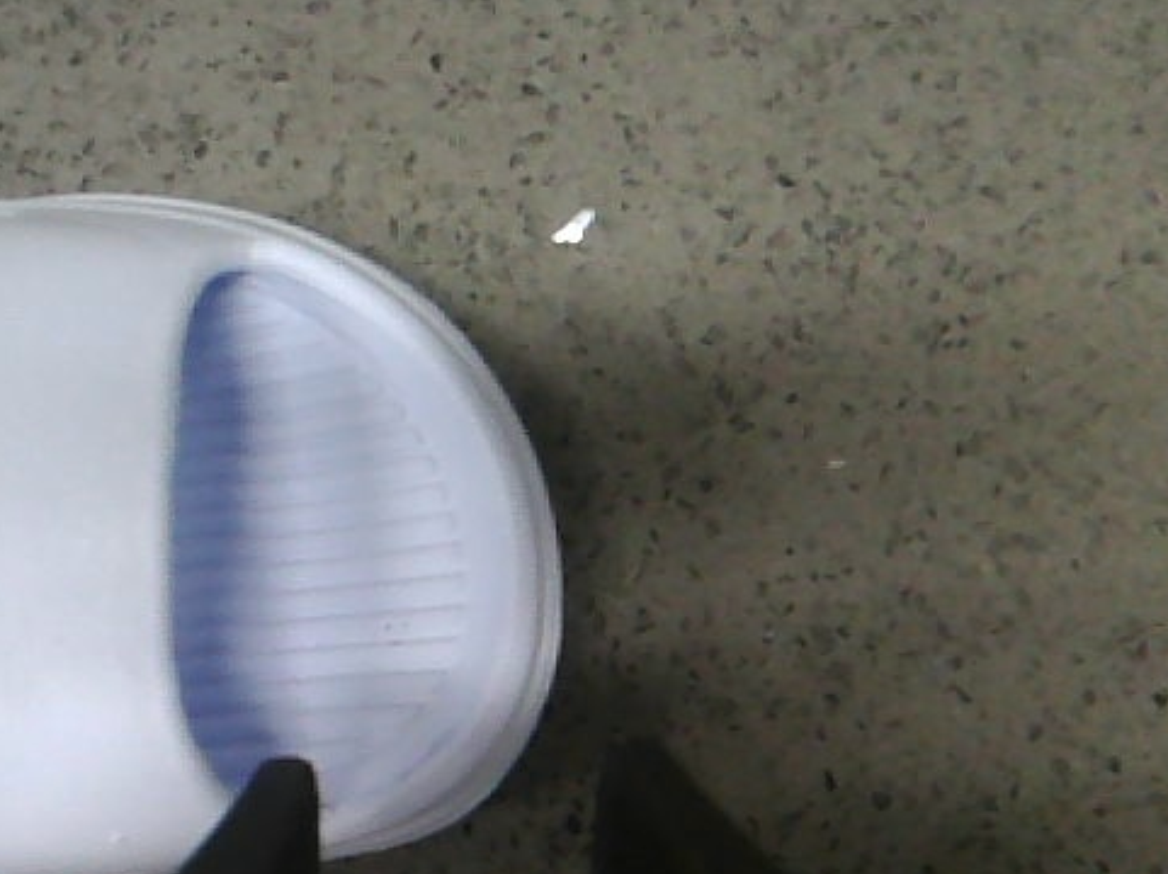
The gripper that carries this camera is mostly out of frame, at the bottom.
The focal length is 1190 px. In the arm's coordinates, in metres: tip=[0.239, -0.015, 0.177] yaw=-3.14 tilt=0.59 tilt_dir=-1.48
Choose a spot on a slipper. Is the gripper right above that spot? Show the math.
Slipper: at (88, 503)
Going straight down, the gripper lands at: (491, 819)
Error right in the image ≈ -0.046 m
Error up in the image ≈ 0.039 m
Image right, in the arm's axes = (cos(yaw), sin(yaw)) = (cos(-3.14), sin(-3.14)) = (-1.000, -0.002)
Image up, in the arm's axes = (-sin(yaw), cos(yaw)) = (0.002, -1.000)
Move = error right × image right + error up × image up = -0.046 × (-1.000, -0.002) + 0.039 × (0.002, -1.000) = (0.046, -0.039) m
Target = tip + move = (0.239, -0.015) + (0.046, -0.039) = (0.285, -0.054) m
Length of the move = √(0.046² + (-0.039)²) = 0.060 m
Lined up (within 0.02 m)? 0.060 ≥ 0.02, so no
